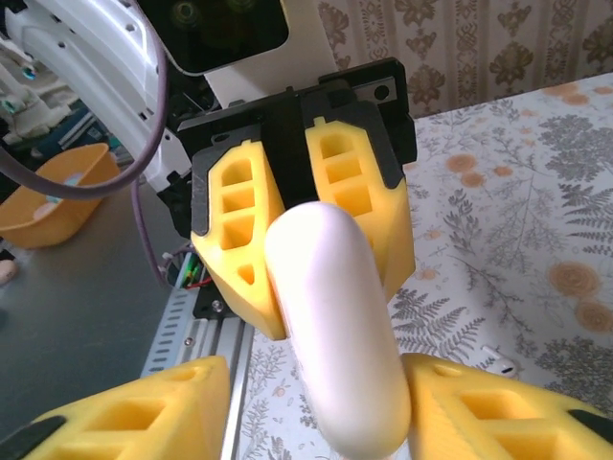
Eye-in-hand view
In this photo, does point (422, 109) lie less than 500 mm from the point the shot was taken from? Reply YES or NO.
NO

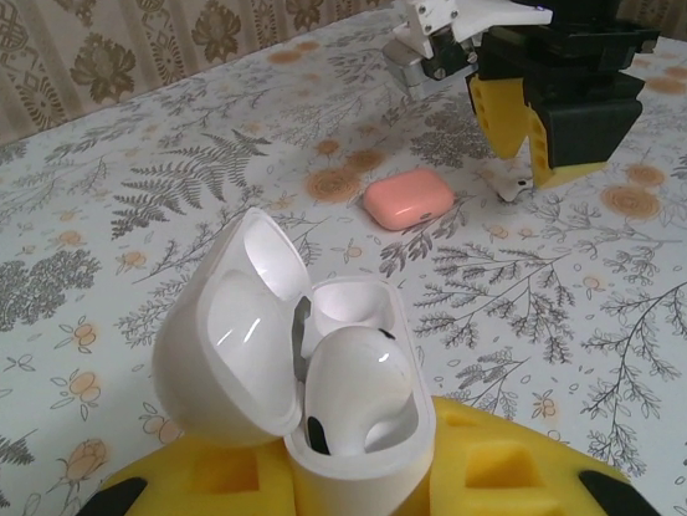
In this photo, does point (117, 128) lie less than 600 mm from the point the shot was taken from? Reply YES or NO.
YES

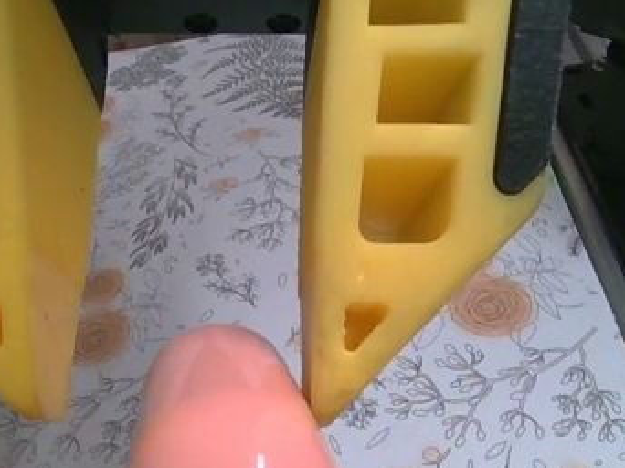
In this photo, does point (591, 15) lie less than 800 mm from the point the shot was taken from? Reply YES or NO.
YES

